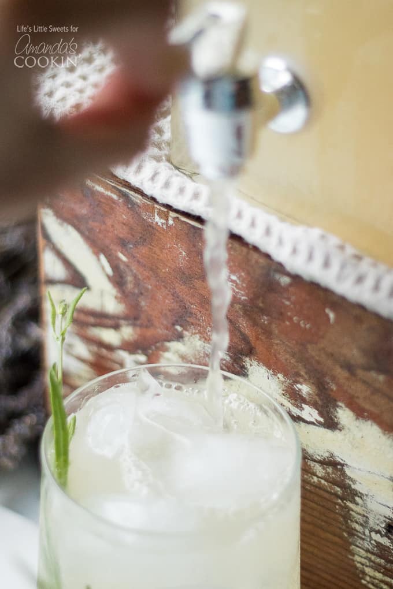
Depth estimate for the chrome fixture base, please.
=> 33.0cm
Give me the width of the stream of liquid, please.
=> 0.8cm
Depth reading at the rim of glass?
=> 32.8cm
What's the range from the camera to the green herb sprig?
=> 35.4cm
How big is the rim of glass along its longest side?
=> 8.5cm
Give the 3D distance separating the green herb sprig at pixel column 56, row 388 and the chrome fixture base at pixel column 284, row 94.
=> 12.7cm
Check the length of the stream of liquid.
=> 8.9cm
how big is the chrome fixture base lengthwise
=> 2.6cm
